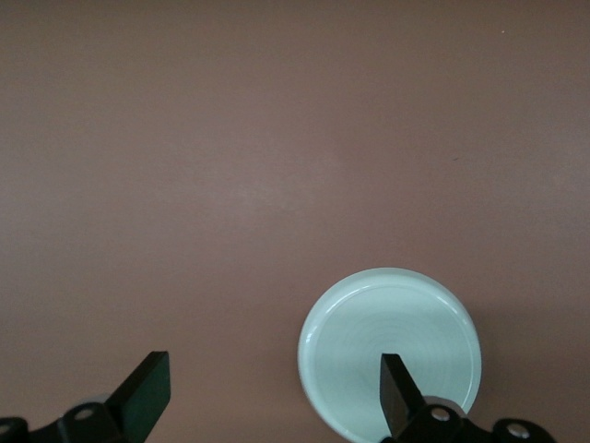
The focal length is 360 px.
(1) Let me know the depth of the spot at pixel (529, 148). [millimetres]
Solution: Depth: 353 millimetres.
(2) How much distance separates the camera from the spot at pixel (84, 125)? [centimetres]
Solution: 39.7 centimetres from the camera.
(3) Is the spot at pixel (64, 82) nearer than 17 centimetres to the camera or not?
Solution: No.
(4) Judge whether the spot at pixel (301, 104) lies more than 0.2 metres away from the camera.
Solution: Yes.
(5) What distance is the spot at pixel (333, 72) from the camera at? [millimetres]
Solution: About 375 millimetres.
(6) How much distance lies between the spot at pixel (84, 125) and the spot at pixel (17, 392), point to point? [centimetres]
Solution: approx 30.3 centimetres
